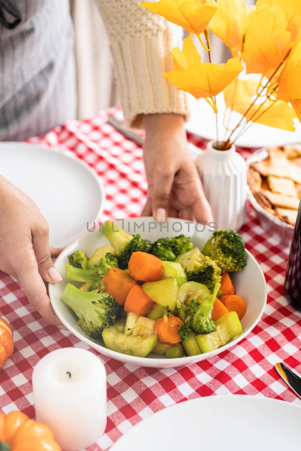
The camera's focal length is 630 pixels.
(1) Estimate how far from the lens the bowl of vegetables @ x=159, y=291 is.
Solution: The bowl of vegetables @ x=159, y=291 sits about 61.3 cm away.
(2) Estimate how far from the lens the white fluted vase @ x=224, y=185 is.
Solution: The white fluted vase @ x=224, y=185 sits about 77.4 cm away.
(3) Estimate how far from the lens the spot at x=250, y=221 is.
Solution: The spot at x=250, y=221 sits about 83.8 cm away.
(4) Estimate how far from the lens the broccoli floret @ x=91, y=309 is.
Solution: The broccoli floret @ x=91, y=309 sits about 61.8 cm away.
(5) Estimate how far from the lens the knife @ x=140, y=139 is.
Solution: The knife @ x=140, y=139 sits about 95.9 cm away.
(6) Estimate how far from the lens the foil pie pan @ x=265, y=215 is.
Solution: The foil pie pan @ x=265, y=215 sits about 77.8 cm away.
